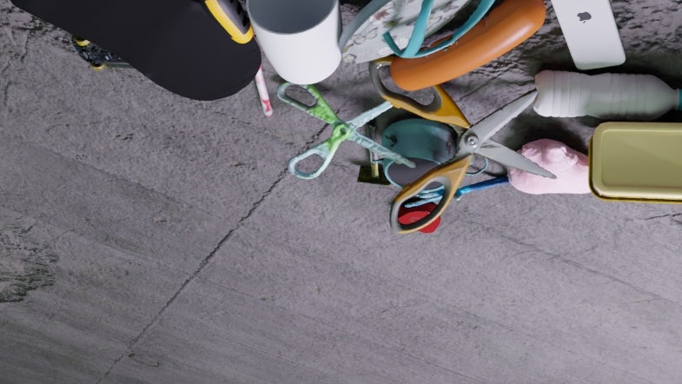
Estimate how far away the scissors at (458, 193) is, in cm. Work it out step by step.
Edges: (405, 203), (509, 181)
Physical size parallel to the image plane ≈ 12.2 cm
Apparent size = √((509 - 405)² + (203 - 181)²) = 106 px
Focal length ≈ 800 px
Depth = focal length × physical size / apparent size = 800 × 12.2 / 106 = 92.1 cm
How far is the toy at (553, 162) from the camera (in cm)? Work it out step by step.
Edges: (507, 169), (589, 169)
Physical size parallel to the image plane ≈ 8.7 cm
Apparent size = 589 - 507 = 82 px
Depth = focal length × physical size / apparent size = 800 × 8.7 / 82 = 84.9 cm
